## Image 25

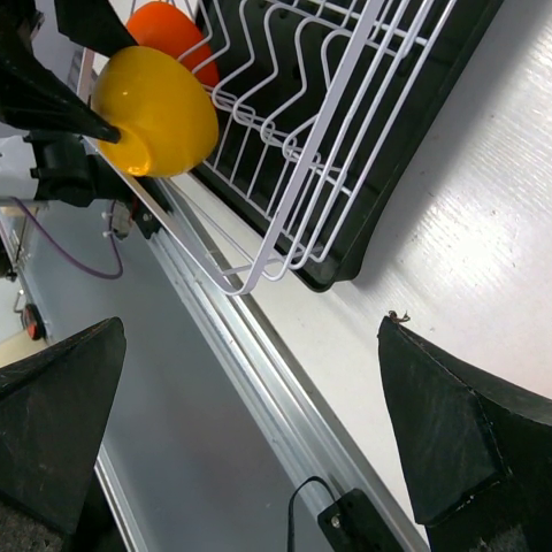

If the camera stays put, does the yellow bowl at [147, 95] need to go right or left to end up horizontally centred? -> Right
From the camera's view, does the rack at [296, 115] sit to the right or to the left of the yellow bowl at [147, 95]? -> Right
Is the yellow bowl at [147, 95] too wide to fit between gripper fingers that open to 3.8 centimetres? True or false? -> True
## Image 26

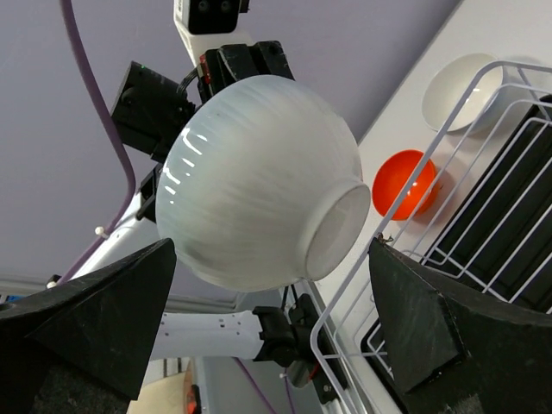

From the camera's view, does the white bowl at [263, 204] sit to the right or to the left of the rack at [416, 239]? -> Left
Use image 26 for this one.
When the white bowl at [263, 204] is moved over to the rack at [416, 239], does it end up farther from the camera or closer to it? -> Farther
